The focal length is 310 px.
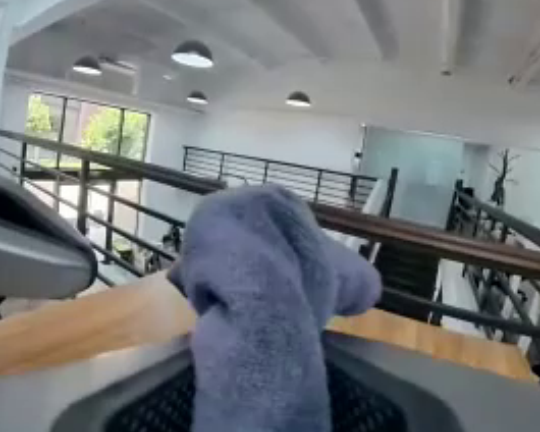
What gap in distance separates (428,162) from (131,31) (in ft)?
21.752

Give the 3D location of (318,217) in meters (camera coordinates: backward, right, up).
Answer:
(-1.016, 0.163, -0.005)

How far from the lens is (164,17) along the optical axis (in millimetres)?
4416

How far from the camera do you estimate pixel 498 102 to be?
15.754 ft

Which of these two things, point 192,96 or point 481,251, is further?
point 192,96

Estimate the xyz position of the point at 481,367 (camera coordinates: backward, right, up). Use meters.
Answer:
(-0.594, 0.476, -0.357)

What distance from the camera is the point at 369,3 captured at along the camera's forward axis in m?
3.678

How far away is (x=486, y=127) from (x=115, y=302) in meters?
6.544

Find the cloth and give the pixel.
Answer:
(257, 345)

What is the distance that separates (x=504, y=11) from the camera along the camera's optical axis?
112.93 inches

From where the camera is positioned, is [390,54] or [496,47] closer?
[496,47]

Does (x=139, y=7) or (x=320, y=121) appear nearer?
(x=139, y=7)

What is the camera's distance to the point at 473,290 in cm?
272.3

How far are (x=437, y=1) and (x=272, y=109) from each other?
412.9 cm

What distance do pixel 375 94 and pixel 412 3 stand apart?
237.8cm

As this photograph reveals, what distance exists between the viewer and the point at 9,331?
461mm

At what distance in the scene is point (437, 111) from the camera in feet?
17.601

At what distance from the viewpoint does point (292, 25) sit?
14.784 ft
